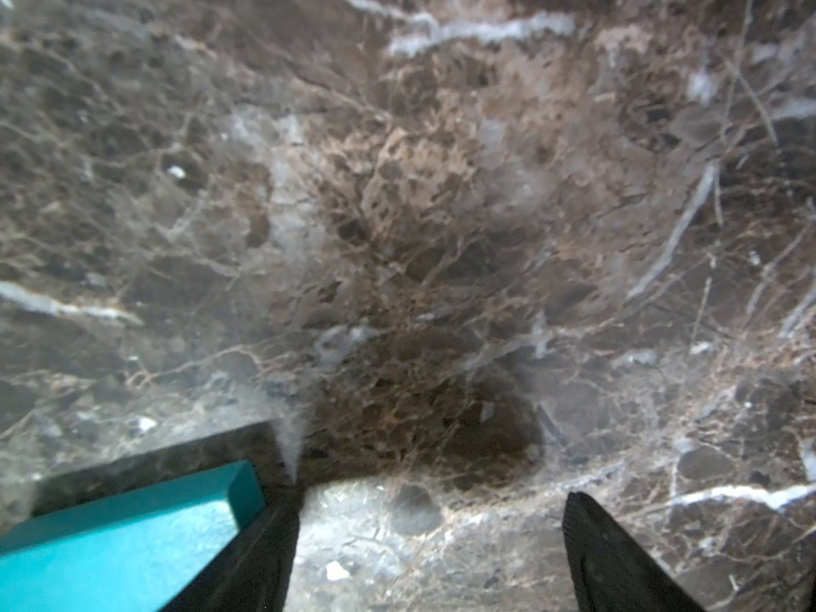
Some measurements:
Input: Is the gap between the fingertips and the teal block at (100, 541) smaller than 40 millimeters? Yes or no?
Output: No.
